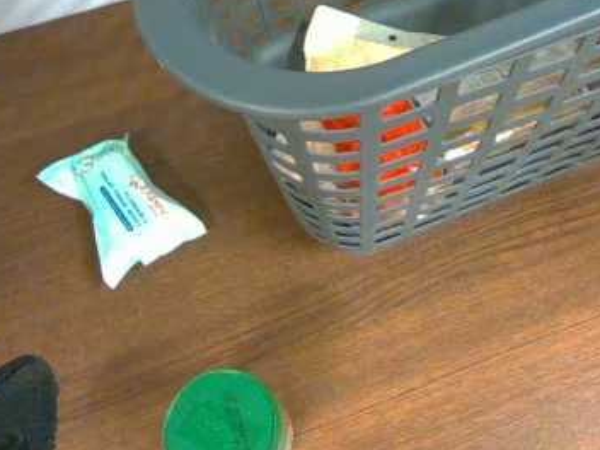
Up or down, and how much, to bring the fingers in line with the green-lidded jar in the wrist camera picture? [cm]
down 18.9 cm
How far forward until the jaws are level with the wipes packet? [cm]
~31.2 cm
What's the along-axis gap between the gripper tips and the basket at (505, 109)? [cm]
~19.5 cm
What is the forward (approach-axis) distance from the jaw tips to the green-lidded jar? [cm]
~15.5 cm
